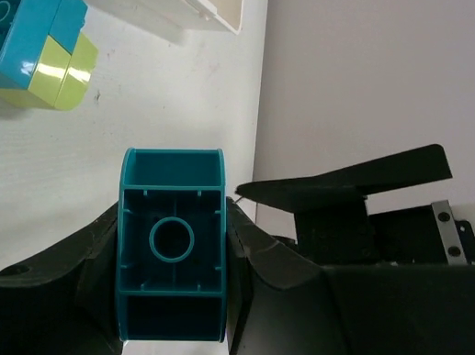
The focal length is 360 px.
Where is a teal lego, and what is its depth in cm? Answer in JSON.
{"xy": [171, 284], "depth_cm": 11.0}
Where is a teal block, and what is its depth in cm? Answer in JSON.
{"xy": [69, 20], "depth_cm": 19.2}
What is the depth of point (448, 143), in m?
0.69
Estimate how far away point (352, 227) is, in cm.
23.7
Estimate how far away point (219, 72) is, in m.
0.51
